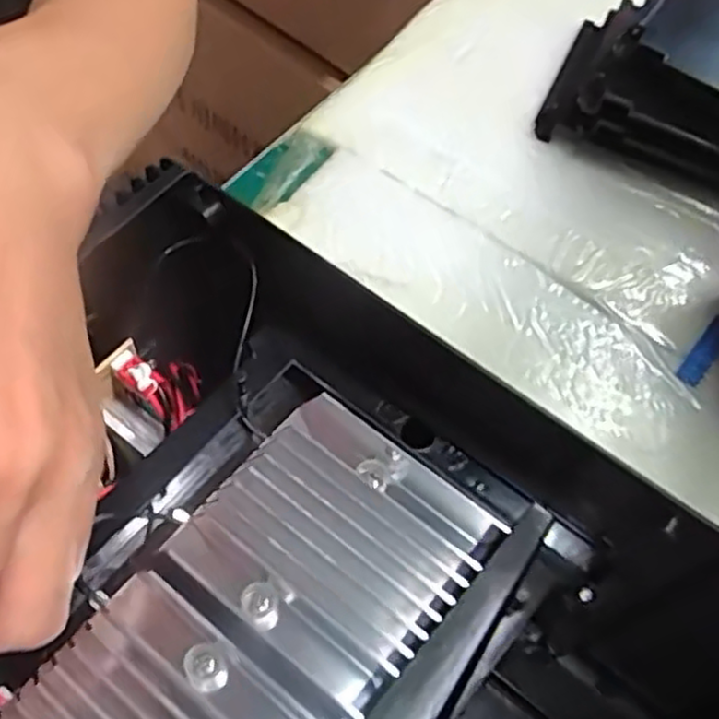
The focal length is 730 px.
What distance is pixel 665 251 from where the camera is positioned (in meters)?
0.435

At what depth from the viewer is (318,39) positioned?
0.913 meters

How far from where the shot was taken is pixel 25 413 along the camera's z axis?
14.8 cm

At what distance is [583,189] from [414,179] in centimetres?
9.9

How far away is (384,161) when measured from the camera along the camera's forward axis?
44.7 centimetres

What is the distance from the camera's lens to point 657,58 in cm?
43.2

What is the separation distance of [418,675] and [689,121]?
14.17 inches

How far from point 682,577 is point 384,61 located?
38.3 cm

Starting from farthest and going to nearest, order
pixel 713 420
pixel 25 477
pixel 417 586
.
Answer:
pixel 713 420, pixel 417 586, pixel 25 477

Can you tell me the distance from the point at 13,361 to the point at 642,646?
22.4 cm

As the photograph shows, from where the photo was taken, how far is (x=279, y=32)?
923mm

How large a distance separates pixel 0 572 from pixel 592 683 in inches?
8.72

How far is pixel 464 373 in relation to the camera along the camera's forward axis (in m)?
0.211

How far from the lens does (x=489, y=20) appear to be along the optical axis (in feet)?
1.752

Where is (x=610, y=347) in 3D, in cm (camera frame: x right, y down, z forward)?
(12.5, -0.3, 38.9)

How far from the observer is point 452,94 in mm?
491

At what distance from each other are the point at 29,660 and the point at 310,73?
859 millimetres

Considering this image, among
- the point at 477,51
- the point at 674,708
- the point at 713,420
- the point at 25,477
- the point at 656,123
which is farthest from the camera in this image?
the point at 477,51

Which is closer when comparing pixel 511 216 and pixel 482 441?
pixel 482 441

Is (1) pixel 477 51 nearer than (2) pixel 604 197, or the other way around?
(2) pixel 604 197

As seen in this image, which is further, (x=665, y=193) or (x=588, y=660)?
(x=665, y=193)

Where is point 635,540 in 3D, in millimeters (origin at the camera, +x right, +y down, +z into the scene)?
(77, 52, 210)

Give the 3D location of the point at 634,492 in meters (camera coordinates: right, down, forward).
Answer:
(0.071, 0.036, 0.197)
